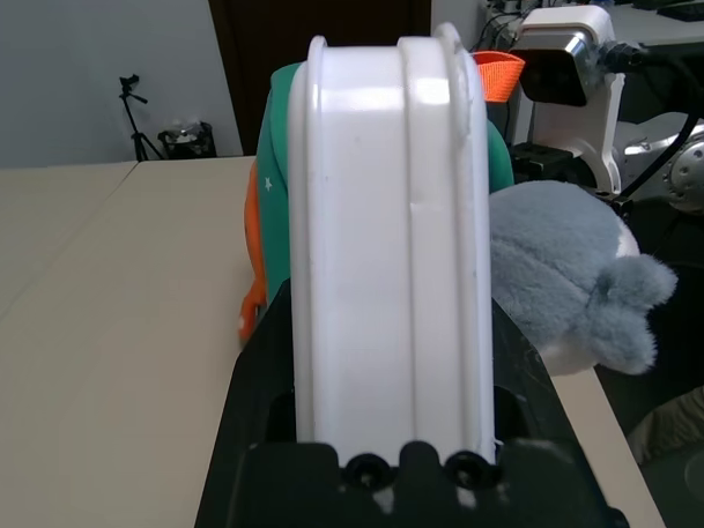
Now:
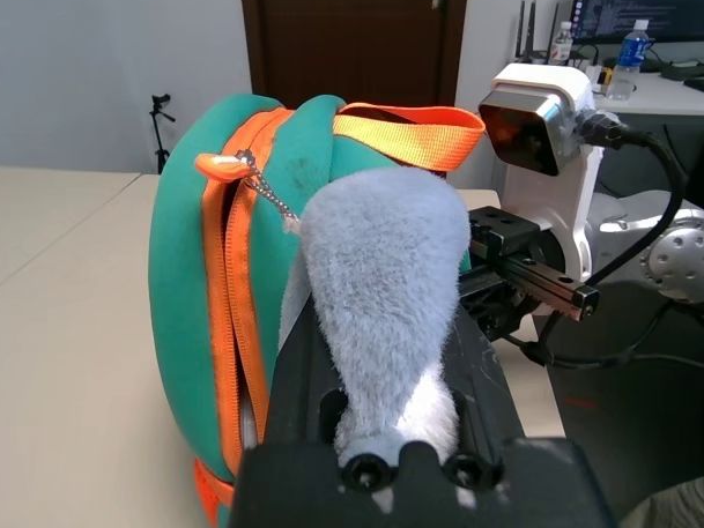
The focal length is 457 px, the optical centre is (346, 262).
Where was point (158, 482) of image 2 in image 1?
hidden
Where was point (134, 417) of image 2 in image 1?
[197, 383]
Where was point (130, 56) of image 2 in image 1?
[90, 38]
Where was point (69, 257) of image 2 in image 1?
[92, 246]
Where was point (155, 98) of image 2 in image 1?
[123, 80]
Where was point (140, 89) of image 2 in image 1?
[106, 73]
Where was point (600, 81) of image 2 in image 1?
hidden
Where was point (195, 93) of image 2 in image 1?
[164, 70]
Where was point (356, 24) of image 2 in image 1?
out of view
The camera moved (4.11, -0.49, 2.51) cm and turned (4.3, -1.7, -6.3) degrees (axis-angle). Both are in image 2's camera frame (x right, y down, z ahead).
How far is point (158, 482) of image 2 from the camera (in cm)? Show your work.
Match in image 1: hidden, so can't triangulate
Depth: about 31.7 cm
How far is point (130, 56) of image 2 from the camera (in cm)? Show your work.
Match in image 1: (90, 38)
Lens distortion: small
With the camera's turn undone = (90, 38) rotated by (-4.3, 1.7, 6.3) degrees = (139, 58)
Parallax in x = 139 - 130 = 9 px, too small to triangulate
Depth: about 261.0 cm
